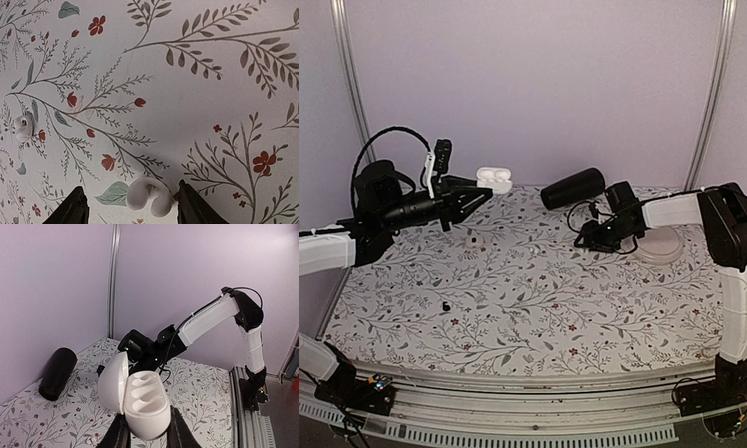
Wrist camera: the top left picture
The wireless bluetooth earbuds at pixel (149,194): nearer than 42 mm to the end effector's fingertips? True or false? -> true
